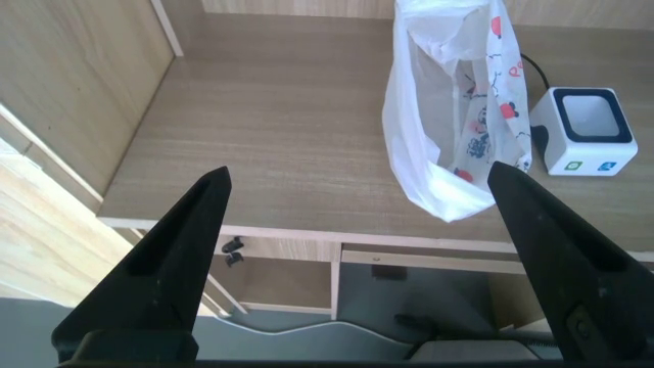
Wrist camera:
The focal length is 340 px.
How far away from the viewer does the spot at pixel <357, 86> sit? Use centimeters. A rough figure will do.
57 centimeters.
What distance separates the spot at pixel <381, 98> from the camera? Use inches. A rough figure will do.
22 inches.
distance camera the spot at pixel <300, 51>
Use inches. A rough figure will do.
25 inches.
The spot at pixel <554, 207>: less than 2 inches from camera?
No.
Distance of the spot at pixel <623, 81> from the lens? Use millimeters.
589 millimeters.
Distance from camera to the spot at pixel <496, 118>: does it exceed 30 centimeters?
Yes.
